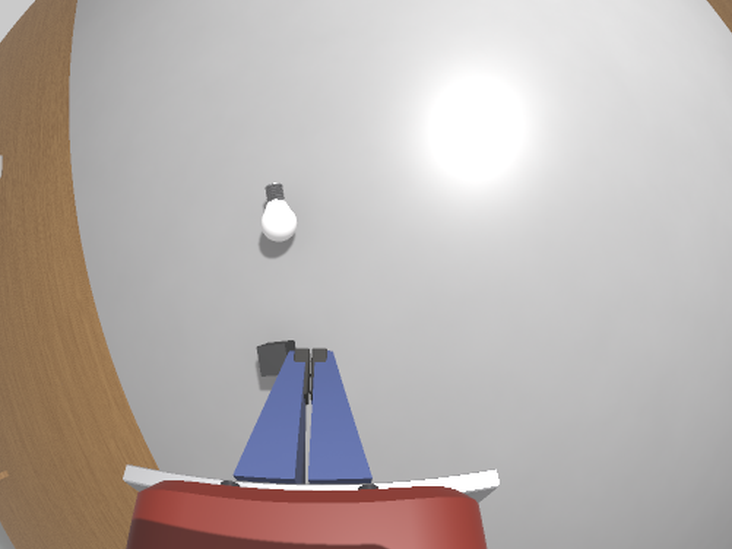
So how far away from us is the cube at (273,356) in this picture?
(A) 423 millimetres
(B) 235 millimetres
B
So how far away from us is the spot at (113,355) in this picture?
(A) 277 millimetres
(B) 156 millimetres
A
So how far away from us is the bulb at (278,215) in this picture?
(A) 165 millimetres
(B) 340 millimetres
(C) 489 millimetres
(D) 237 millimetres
D
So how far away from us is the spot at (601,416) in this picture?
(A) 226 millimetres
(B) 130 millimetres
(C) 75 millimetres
A
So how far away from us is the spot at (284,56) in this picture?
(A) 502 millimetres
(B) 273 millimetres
B
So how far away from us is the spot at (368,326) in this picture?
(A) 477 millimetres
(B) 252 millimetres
B
